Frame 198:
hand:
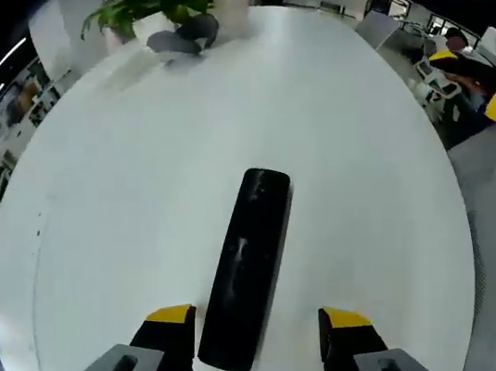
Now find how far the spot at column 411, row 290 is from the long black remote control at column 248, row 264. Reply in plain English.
It comes to 14.5 centimeters.
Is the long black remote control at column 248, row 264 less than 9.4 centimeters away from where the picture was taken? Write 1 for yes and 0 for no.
0
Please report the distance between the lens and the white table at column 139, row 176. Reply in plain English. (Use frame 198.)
The white table at column 139, row 176 sits about 18.0 centimeters away.
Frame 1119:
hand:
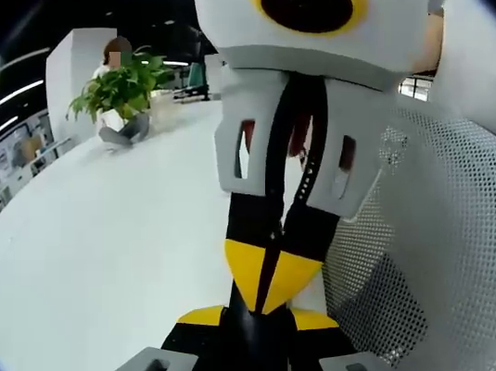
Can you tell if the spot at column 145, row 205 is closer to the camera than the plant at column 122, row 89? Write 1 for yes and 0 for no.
1
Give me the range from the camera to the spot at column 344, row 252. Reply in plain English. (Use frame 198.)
It's about 13.0 centimeters away.
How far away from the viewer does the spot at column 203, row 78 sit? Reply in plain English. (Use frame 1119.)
Looks like 157.1 centimeters.
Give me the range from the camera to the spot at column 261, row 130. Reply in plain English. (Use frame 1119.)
Around 8.0 centimeters.
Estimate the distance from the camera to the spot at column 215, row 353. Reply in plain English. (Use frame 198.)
Looks like 8.9 centimeters.
